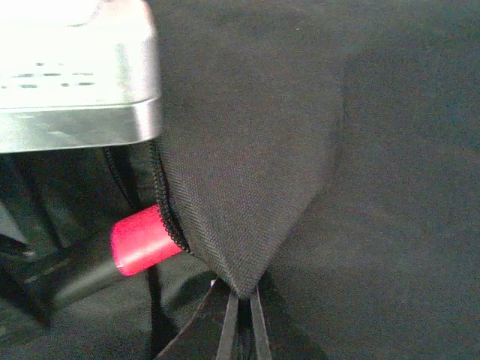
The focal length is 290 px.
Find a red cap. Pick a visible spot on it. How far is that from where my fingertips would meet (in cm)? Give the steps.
Where the fingertips would meet: at (243, 283), depth ~ 9.5 cm
Red cap: at (142, 244), depth ~ 13.0 cm
Ahead = object depth - fingertip depth = 13.0 - 9.5 = 3.5 cm
Right of the fingertips ~ -4.5 cm
Down from the fingertips ~ -0.5 cm
Total distance = sqrt(ahead**2 + right**2 + down**2) = sqrt(3.5**2 + (-4.5)**2 + (-0.5)**2) = 5.7 cm
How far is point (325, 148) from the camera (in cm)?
17.8
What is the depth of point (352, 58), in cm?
23.3
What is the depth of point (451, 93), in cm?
24.0
